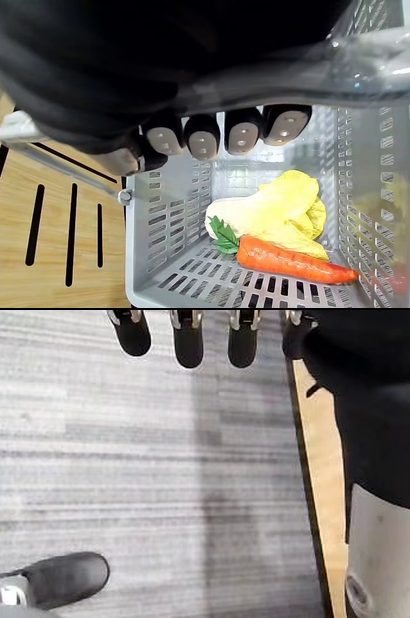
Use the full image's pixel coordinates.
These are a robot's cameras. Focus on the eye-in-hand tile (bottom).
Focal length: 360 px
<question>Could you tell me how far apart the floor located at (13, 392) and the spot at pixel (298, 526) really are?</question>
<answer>566 mm</answer>
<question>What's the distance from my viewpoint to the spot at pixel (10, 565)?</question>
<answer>555 mm</answer>
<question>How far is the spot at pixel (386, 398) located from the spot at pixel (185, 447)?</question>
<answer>620 mm</answer>
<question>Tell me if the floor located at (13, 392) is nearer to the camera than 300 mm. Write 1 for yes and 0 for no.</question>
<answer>0</answer>
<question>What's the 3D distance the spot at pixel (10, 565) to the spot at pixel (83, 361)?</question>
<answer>362 mm</answer>
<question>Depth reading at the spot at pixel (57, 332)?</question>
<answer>671 mm</answer>
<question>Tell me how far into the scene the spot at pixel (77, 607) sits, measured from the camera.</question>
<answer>563 mm</answer>
